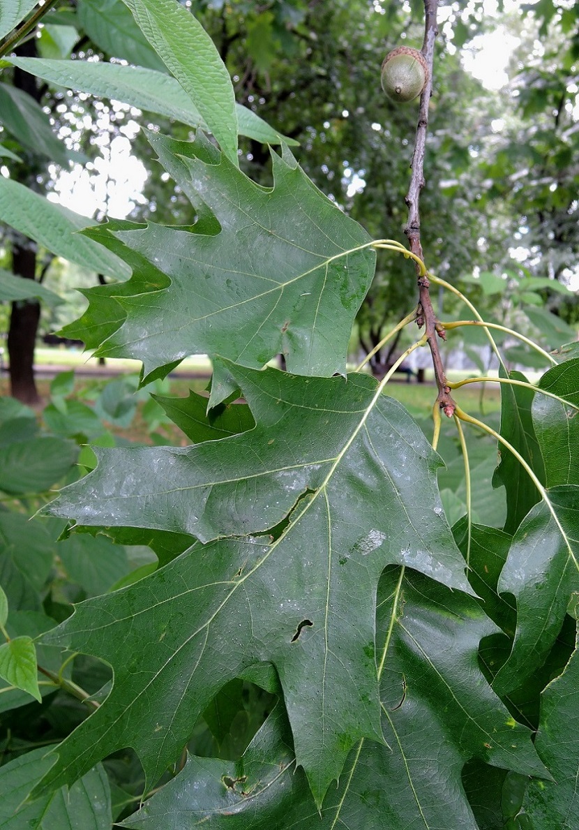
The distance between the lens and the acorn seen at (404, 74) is 35.0cm.
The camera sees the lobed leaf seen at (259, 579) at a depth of 27.5cm.
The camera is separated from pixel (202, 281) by 29.3cm.
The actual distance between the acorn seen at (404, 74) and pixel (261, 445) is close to 16.3cm.
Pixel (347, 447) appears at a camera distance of 29.1cm.
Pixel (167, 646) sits 27.0cm from the camera.
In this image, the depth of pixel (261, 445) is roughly 28.3cm.
